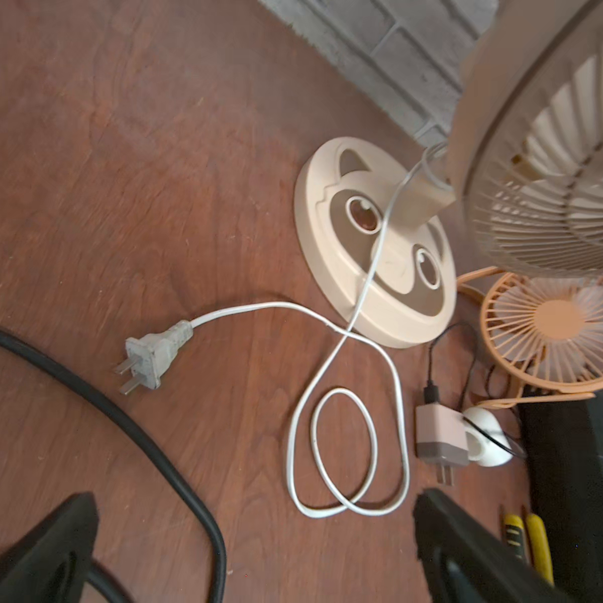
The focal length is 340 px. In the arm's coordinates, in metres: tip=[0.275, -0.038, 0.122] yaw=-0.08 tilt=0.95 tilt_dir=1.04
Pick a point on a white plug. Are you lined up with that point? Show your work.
White plug: at (153, 350)
Going straight down, the gripper lands at: (151, 474)
Error right in the picture ≈ -0.013 m
Error up in the picture ≈ 0.058 m
Picture right, in the arm's axes = (cos(yaw), sin(yaw)) = (cos(-0.08), sin(-0.08)) = (0.997, -0.080)
Picture up, in the arm's axes = (-sin(yaw), cos(yaw)) = (0.080, 0.997)
Move = error right × picture right + error up × picture up = -0.013 × (0.997, -0.080) + 0.058 × (0.080, 0.997) = (-0.008, 0.059) m
Goal = tip + move = (0.275, -0.038) + (-0.008, 0.059) = (0.267, 0.021) m
Length of the move = √((-0.008)² + 0.059²) = 0.060 m
Lined up (within 0.02 m)? 0.060 ≥ 0.02, so no
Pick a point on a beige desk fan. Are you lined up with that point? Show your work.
Beige desk fan: at (595, 162)
Going straight down, the gripper lands at: (151, 474)
Error right in the picture ≈ 0.157 m
Error up in the picture ≈ 0.138 m
Picture right, in the arm's axes = (cos(yaw), sin(yaw)) = (cos(-0.08), sin(-0.08)) = (0.997, -0.080)
Picture up, in the arm's axes = (-sin(yaw), cos(yaw)) = (0.080, 0.997)
Move = error right × picture right + error up × picture up = 0.157 × (0.997, -0.080) + 0.138 × (0.080, 0.997) = (0.168, 0.125) m
Goal = tip + move = (0.275, -0.038) + (0.168, 0.125) = (0.443, 0.087) m
Length of the move = √(0.168² + 0.125²) = 0.209 m
Lined up (within 0.02 m)? 0.209 ≥ 0.02, so no
